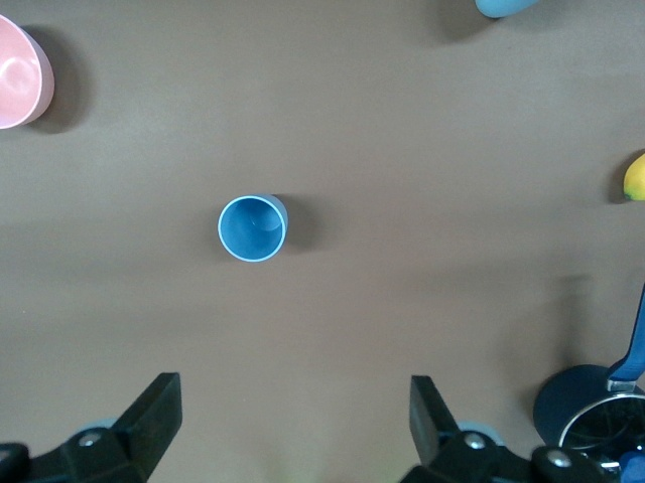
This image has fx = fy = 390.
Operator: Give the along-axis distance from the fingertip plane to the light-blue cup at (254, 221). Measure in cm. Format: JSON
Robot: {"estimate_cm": 40.4}
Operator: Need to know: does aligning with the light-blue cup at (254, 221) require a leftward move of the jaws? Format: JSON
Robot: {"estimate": true}
